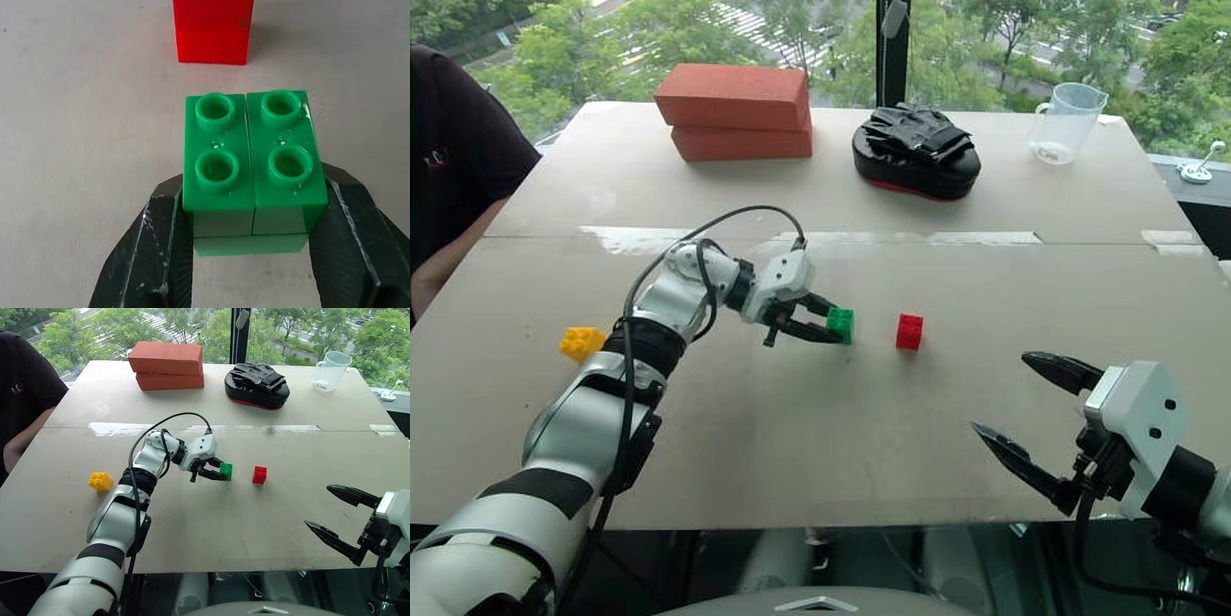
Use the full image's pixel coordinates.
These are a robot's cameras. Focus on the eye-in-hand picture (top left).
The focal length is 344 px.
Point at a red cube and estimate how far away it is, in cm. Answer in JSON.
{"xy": [213, 6], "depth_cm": 13.3}
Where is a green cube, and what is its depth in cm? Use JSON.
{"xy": [257, 165], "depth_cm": 8.1}
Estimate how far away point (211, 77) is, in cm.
14.8
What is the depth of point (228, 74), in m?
0.15
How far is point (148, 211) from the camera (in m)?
0.07
